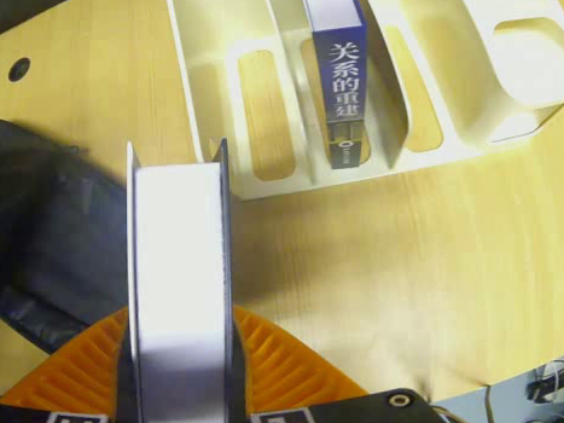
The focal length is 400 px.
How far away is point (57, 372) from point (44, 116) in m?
0.564

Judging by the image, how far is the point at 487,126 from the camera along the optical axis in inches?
12.49

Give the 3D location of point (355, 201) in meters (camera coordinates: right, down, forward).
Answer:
(0.077, -0.010, 0.400)

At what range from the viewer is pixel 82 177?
1.363ft

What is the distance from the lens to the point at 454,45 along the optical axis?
29.8 cm

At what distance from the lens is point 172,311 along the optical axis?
0.123 metres

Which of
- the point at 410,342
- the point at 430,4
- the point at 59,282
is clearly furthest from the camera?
the point at 59,282

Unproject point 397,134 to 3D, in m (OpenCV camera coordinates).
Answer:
(0.127, -0.086, 0.395)

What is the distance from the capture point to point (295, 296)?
1.297ft

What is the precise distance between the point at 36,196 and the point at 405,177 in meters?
0.414

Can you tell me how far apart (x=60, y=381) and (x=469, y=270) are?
37.8cm

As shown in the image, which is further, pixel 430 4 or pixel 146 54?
pixel 146 54

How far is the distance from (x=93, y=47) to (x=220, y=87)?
0.915ft

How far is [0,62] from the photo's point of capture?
554mm

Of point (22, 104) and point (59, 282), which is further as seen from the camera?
point (22, 104)

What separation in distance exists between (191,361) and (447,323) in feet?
1.063

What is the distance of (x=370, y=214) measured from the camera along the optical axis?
394 millimetres

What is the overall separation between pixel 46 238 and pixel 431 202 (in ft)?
1.470

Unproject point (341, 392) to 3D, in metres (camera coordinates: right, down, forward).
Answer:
(0.019, 0.055, 0.095)

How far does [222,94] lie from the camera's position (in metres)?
0.415

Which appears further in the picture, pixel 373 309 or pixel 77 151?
pixel 77 151

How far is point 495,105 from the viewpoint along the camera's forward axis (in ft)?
0.903

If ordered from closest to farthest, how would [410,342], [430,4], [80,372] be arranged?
1. [80,372]
2. [430,4]
3. [410,342]
